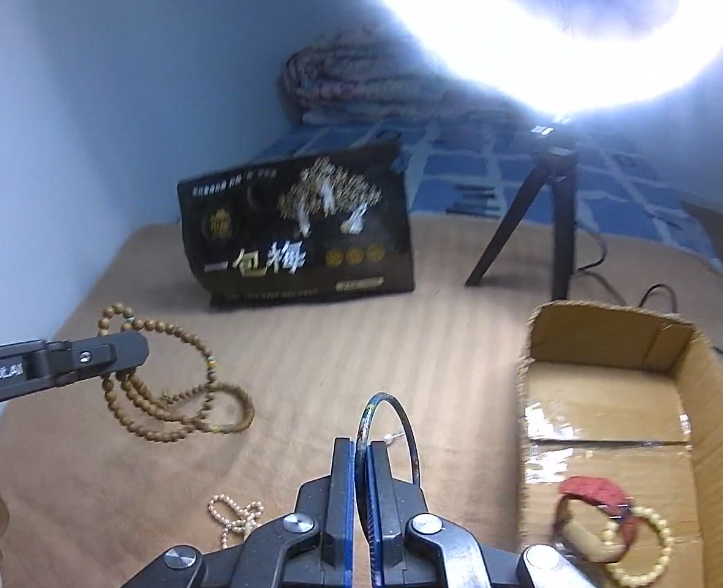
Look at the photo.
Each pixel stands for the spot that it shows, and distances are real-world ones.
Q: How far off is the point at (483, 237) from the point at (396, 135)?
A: 536 mm
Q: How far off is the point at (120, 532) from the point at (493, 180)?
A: 719 mm
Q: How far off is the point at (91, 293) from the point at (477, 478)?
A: 621 mm
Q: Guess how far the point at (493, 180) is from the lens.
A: 626 mm
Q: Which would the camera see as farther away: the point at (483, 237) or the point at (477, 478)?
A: The point at (483, 237)
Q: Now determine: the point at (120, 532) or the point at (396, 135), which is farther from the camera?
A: The point at (396, 135)
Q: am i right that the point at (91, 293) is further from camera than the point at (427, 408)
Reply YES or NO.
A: YES
